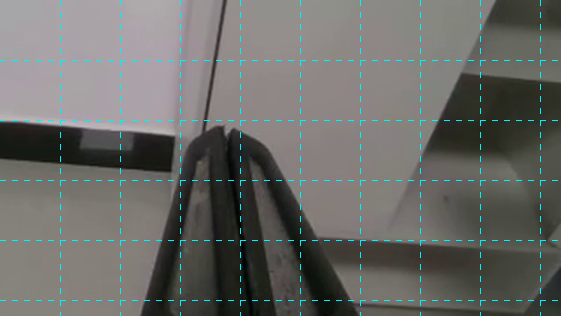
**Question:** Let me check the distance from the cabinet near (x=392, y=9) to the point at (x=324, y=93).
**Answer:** Roughly 10.7cm in a straight line.

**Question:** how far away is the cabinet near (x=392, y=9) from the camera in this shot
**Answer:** About 58.4cm.

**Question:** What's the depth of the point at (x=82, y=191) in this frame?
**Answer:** The point at (x=82, y=191) sits about 89.0cm away.

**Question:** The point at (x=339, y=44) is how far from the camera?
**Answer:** I'd estimate 59.6cm.

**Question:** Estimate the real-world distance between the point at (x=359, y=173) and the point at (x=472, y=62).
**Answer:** Roughly 19.6cm in a straight line.

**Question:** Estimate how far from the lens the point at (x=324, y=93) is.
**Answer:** The point at (x=324, y=93) sits about 62.7cm away.

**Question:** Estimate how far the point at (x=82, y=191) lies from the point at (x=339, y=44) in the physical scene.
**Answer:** About 51.0cm.

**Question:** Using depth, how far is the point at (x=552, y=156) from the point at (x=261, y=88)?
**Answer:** Somewhere around 48.7cm.

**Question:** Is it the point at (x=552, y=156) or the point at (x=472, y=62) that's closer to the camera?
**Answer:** Looks like the point at (x=472, y=62).

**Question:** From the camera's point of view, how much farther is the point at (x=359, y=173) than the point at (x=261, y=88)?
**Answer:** It's 10.4cm deeper.

